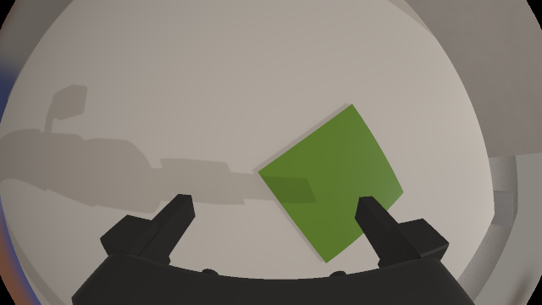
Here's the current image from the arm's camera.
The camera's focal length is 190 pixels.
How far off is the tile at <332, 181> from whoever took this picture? About 5.2 inches
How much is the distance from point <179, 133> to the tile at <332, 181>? About 4.8 inches
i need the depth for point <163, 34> About 5.4 inches
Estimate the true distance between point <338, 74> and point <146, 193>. About 7.5 inches
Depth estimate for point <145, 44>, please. About 5.3 inches
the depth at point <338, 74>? About 5.6 inches
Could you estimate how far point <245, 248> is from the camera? About 5.0 inches
